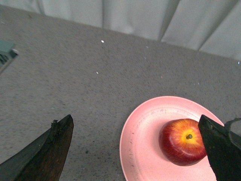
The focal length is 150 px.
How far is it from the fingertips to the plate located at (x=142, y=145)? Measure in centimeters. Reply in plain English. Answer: About 20.2 centimeters.
